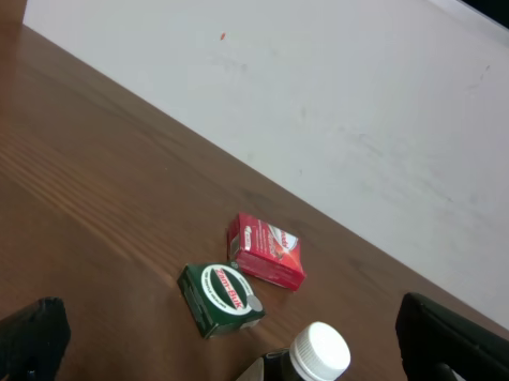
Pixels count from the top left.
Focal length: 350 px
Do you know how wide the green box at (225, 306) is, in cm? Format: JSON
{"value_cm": 6.0}
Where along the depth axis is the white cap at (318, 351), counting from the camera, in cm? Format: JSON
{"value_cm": 19.2}
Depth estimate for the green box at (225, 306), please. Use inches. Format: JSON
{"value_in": 11.8}
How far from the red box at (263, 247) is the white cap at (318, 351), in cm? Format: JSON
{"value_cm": 19.4}
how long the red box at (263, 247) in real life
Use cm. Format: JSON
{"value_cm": 9.2}
